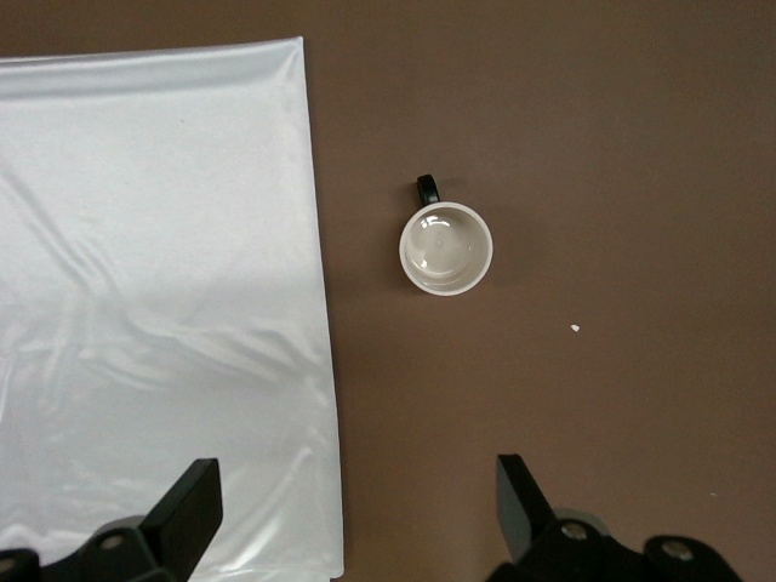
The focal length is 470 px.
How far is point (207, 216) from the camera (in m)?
0.56
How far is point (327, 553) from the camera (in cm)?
63.4
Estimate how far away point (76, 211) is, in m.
0.56
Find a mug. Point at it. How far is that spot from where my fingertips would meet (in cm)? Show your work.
Where the fingertips would meet: at (360, 463), depth ≈ 16.4 cm
Mug: at (445, 245), depth ≈ 55.4 cm
Forward = object depth − fingertip depth = 55.4 − 16.4 = 39.0 cm
Right of the fingertips ≈ 7.5 cm
Down from the fingertips ≈ -11.6 cm
Total distance = √(forward² + right² + down²) = √(39.0² + 7.5² + (-11.6)²) = 41.4 cm
